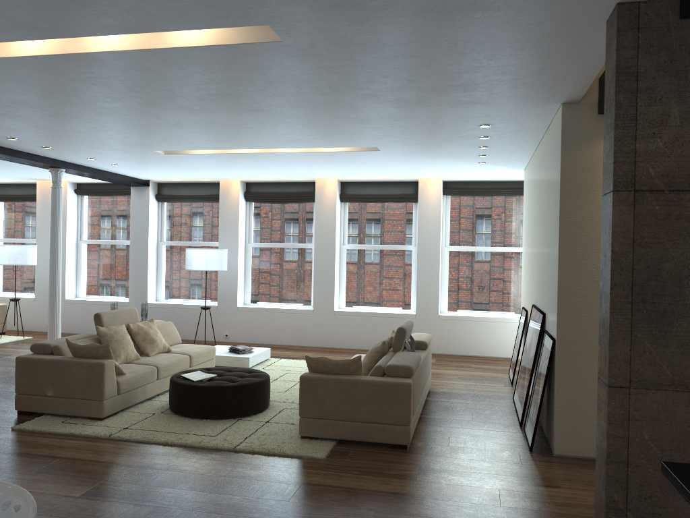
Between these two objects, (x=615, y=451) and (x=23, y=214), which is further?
(x=23, y=214)

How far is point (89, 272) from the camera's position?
12064 mm

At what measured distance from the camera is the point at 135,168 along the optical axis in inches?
380

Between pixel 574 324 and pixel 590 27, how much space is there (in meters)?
2.54

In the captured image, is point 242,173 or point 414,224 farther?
point 414,224

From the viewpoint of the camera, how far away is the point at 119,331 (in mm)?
6875

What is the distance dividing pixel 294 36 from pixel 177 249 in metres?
8.62

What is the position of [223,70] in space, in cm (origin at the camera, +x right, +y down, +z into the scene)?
(-89, -137, 436)

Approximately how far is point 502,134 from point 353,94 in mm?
2200

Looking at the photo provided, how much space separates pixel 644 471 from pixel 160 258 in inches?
400

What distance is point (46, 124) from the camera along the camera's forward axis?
6.39 metres

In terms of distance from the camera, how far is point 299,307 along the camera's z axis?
36.1 ft

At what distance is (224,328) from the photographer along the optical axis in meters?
11.1

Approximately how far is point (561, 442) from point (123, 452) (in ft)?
12.1

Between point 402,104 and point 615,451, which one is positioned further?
point 402,104

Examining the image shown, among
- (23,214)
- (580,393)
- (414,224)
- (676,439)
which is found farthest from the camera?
(23,214)

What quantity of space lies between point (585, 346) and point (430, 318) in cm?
527

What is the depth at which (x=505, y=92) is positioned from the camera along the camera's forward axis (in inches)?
188

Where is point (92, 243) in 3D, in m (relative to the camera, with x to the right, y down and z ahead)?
(-5.08, -0.32, 12.04)

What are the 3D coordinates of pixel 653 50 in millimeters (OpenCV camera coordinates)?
(1568, -1058, 3032)

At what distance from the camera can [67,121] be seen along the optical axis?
6195 mm

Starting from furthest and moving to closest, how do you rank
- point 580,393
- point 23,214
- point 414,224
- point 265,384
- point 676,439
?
1. point 23,214
2. point 414,224
3. point 265,384
4. point 580,393
5. point 676,439

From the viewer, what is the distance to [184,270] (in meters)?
11.6
